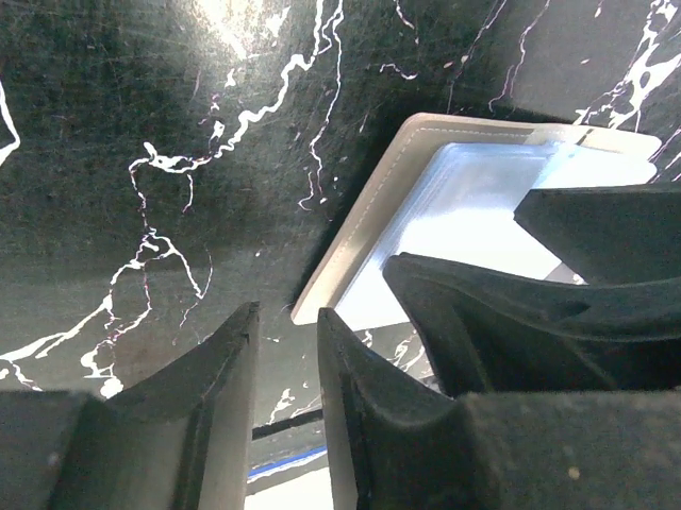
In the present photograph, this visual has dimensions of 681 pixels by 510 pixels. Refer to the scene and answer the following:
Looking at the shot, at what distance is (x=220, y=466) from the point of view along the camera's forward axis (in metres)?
0.07

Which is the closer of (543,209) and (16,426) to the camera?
(16,426)

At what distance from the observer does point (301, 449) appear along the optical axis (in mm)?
373

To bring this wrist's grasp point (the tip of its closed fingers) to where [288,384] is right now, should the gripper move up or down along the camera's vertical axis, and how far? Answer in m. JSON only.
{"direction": "down", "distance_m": 0.053}

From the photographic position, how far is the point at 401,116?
143 millimetres

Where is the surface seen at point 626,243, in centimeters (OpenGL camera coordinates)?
(9.9, 0.4, -17.0)

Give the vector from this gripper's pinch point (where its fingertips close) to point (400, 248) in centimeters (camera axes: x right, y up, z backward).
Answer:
(4.2, 2.2, -4.3)

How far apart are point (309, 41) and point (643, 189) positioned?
125mm

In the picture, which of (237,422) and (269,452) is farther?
(269,452)

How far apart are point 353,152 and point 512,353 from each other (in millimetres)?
74

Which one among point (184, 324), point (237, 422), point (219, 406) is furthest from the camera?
point (184, 324)

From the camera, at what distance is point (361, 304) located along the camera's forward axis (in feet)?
0.70

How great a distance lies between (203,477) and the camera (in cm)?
6.1

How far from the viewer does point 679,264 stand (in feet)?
0.52

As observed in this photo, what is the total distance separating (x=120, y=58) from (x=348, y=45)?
55 millimetres

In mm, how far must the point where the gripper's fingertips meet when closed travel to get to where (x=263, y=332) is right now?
57

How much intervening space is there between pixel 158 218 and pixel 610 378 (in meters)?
0.12

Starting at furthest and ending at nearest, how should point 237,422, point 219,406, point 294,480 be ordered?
point 294,480, point 237,422, point 219,406

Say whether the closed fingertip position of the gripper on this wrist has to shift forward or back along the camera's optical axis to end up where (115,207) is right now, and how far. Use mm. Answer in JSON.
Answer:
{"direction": "back", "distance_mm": 31}

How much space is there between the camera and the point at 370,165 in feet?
0.50

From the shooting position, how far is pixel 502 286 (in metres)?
0.13

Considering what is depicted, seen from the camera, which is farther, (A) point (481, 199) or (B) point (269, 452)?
(B) point (269, 452)

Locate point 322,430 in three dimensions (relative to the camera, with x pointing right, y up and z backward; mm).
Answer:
(-14, -138, -360)

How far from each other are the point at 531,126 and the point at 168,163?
5.21 inches

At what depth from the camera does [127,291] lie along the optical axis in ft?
0.47

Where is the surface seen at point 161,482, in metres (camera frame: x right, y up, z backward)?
(-0.021, -0.027, -0.051)

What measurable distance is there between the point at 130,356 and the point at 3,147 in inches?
3.93
